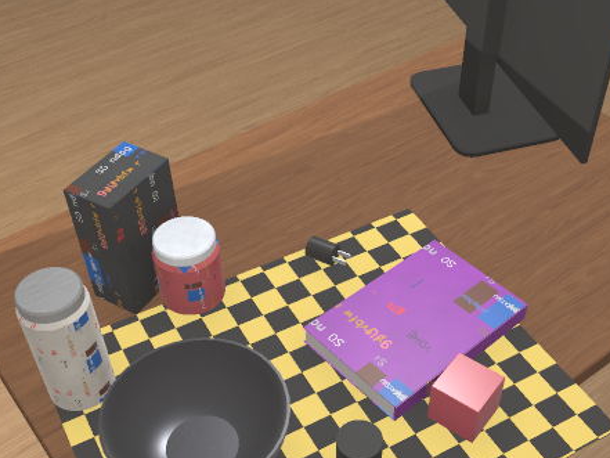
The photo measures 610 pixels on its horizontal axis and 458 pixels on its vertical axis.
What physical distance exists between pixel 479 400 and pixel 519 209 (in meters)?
0.366

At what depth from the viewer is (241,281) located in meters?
1.007

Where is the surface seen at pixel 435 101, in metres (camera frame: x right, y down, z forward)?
(0.196, -0.191, 1.263)

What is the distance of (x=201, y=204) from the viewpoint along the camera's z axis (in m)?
1.118

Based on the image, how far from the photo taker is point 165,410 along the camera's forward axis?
85.8 centimetres

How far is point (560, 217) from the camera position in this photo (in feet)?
3.540

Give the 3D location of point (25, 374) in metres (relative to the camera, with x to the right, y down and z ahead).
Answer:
(-0.305, 0.159, 0.915)

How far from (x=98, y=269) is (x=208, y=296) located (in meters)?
0.127

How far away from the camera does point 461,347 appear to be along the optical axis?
0.890 metres

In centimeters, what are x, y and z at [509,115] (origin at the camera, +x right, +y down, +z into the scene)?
(30.2, -16.7, 123.3)

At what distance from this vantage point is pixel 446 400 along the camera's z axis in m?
0.815

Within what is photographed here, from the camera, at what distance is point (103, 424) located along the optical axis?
790mm

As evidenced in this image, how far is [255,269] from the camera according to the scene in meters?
1.022

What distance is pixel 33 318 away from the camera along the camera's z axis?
0.775m
